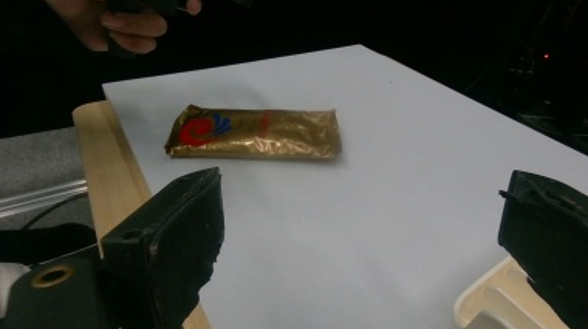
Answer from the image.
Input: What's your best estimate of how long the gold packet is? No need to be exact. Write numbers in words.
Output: nineteen centimetres
